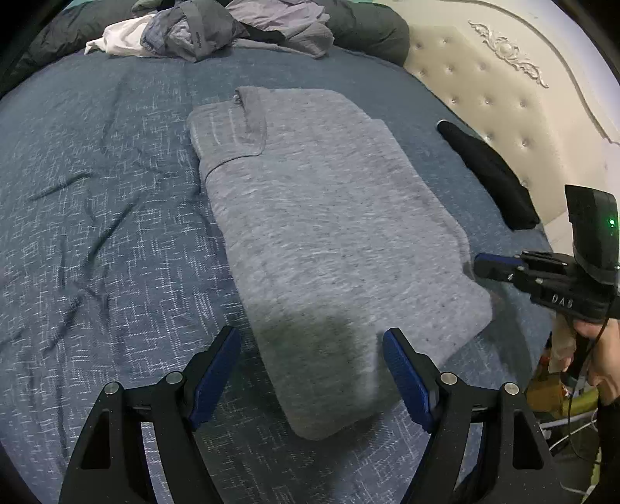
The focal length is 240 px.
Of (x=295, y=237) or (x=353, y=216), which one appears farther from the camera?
(x=353, y=216)

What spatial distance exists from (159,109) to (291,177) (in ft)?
0.688

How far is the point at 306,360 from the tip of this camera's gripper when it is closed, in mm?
23

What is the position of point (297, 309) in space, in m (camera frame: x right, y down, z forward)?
(-0.007, 0.027, 0.126)

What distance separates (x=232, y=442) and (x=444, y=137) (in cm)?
67.5

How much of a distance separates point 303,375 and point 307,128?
222 mm

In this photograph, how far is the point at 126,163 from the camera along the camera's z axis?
0.161 meters

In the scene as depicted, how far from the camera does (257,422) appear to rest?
12.3 cm

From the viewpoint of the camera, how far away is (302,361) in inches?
4.61

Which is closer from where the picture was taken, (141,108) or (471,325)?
(471,325)

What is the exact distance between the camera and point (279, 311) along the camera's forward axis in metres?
0.126

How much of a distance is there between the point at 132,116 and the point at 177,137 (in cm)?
9.1

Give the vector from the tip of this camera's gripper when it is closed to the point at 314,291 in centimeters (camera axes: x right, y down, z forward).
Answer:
(0.2, -1.7, 0.2)

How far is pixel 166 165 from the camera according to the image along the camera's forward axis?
0.176 metres

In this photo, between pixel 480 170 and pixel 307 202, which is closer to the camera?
pixel 307 202

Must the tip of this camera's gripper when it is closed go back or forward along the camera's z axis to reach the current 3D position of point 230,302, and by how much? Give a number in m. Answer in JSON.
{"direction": "forward", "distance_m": 0.027}

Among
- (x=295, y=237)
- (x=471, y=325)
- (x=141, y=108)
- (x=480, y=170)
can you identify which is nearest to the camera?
(x=295, y=237)

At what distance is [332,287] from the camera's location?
13.7 centimetres

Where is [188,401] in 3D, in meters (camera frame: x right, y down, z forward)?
(-0.041, 0.047, 0.060)

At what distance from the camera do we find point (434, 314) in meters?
0.158

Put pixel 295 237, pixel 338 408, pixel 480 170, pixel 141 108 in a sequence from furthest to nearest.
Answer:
1. pixel 480 170
2. pixel 141 108
3. pixel 295 237
4. pixel 338 408

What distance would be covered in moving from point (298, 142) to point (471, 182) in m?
0.414

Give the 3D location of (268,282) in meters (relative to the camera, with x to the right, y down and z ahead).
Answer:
(-0.024, 0.013, 0.132)

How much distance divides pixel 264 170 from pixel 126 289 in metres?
0.142

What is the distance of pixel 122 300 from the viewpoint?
0.416ft

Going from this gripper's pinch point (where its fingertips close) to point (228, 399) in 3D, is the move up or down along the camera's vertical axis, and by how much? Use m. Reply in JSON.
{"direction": "down", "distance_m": 0.054}

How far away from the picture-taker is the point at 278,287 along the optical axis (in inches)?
5.14
